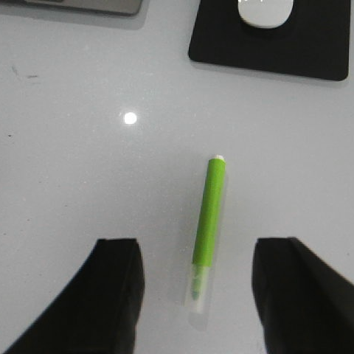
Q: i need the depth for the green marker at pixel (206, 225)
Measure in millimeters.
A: Somewhere near 305 millimeters.
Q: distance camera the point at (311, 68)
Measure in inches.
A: I'd say 14.3 inches.
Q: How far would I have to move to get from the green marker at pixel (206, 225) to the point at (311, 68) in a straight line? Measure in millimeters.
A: approx 196 millimeters
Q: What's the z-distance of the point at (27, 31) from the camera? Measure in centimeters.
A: It's roughly 39.9 centimeters from the lens.
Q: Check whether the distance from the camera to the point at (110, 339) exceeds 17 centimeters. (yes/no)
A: No
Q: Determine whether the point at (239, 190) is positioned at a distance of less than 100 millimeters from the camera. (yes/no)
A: No
